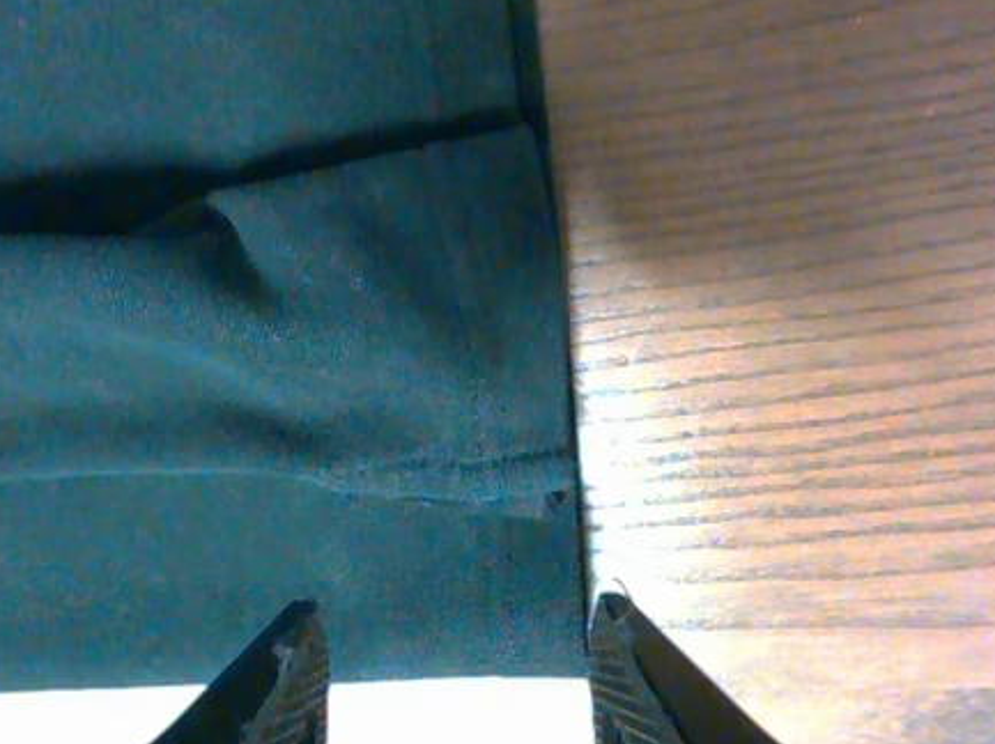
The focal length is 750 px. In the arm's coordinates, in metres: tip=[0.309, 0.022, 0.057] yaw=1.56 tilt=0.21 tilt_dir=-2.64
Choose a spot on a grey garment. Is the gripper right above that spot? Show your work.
Grey garment: pixel (88, 444)
Where the gripper would land: (486, 470)
Offset right in the picture: about -0.091 m
Offset up in the picture: about 0.002 m
Picture right, in the arm's axes = (cos(yaw), sin(yaw)) = (cos(1.56), sin(1.56)) = (0.011, 1.000)
Picture up, in the arm's axes = (-sin(yaw), cos(yaw)) = (-1.000, 0.011)
Move = offset right * picture right + offset up * picture up = -0.091 * (0.011, 1.000) + 0.002 * (-1.000, 0.011) = (-0.003, -0.091) m
Target = tip + move = (0.309, 0.022) + (-0.003, -0.091) = (0.306, -0.069) m
Distance to move = sqrt((-0.003)^2 + (-0.091)^2) = 0.091 m
Lined up (within 0.02 m)? 0.091 >= 0.02, so no
